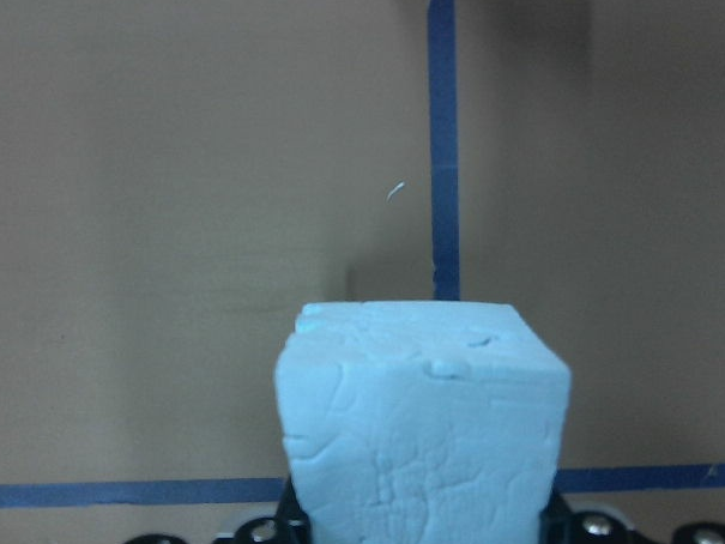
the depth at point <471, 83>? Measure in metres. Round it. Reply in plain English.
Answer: Point <471, 83> sits about 0.20 metres away.
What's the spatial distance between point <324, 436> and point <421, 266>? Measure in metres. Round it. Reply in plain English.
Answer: Best guess: 0.10 metres.
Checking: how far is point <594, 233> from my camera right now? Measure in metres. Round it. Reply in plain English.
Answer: About 0.20 metres from the camera.
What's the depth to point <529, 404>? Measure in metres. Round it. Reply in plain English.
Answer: Point <529, 404> sits about 0.11 metres away.
